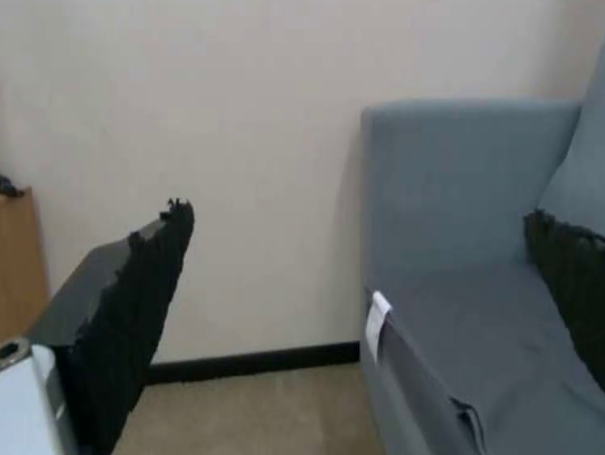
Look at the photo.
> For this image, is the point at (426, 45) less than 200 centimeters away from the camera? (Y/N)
Y.
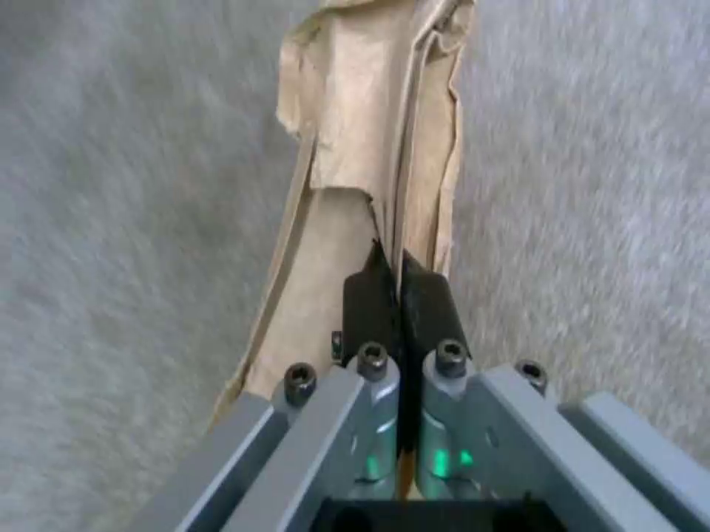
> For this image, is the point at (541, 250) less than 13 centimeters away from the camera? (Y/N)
N.
